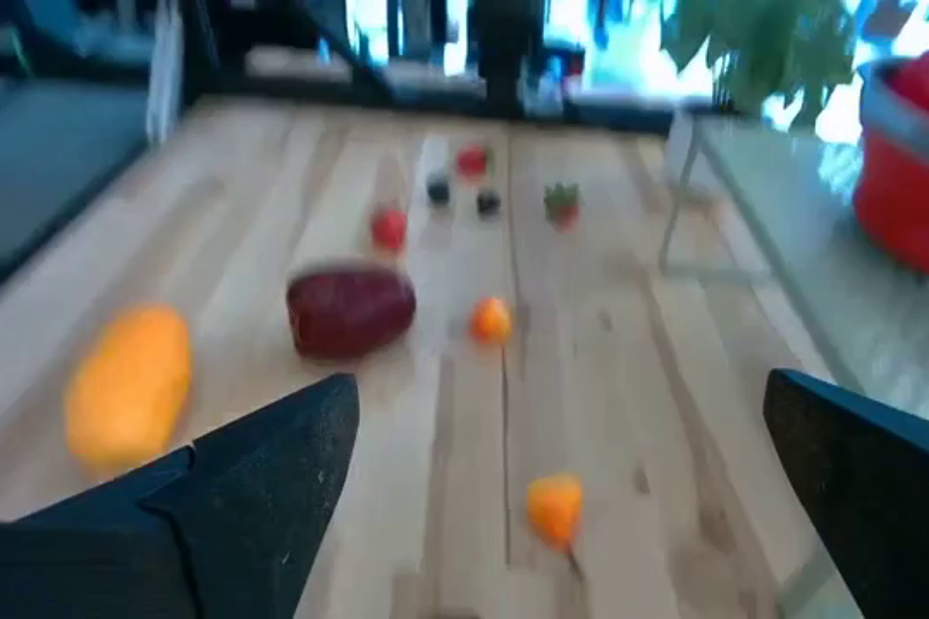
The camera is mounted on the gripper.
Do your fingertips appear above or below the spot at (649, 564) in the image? Above.
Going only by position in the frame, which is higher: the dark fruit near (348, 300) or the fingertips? The dark fruit near (348, 300).
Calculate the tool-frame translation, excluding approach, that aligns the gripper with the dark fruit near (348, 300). 0.122 m left, 0.066 m down.
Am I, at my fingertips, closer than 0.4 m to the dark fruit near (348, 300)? Yes.
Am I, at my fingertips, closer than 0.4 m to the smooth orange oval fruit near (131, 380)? Yes.
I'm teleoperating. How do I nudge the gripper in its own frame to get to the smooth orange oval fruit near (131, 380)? 0.222 m left, 0.088 m down, 0.170 m forward.
